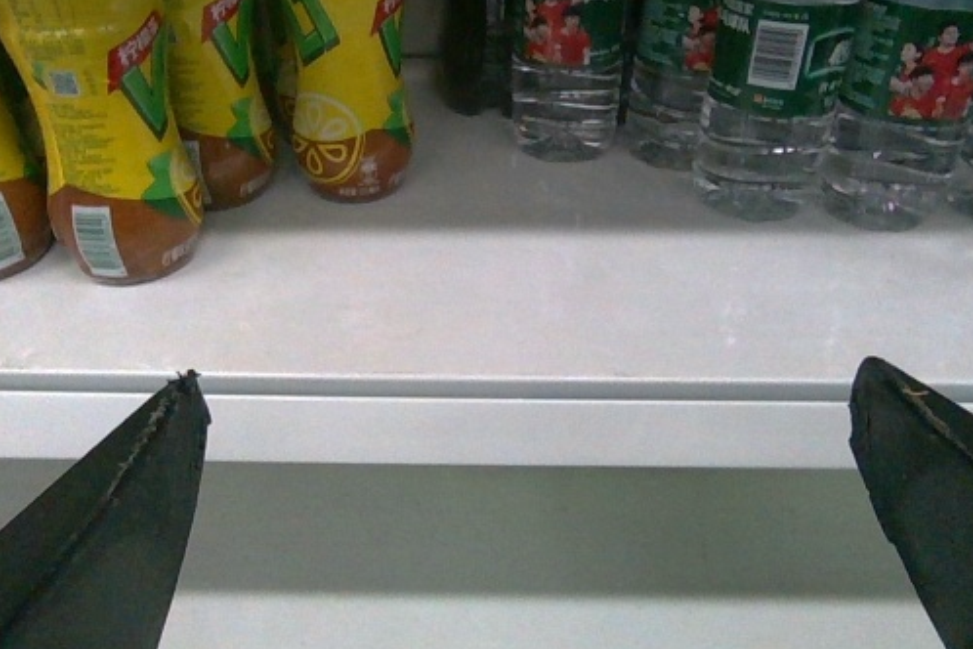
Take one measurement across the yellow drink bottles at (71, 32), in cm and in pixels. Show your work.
Physical span ≈ 6.1 cm
Edge pixels: (9, 50), (163, 6)
Span in the image = sqrt((163 - 9)^2 + (50 - 6)^2) = 160 px
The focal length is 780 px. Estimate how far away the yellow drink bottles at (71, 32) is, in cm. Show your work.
Distance = focal length * physical span / span in the image = 780 * 6.1 / 160 = 29.7 cm
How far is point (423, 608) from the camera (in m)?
0.50
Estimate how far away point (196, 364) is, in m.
0.32
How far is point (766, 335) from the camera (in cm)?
33.5
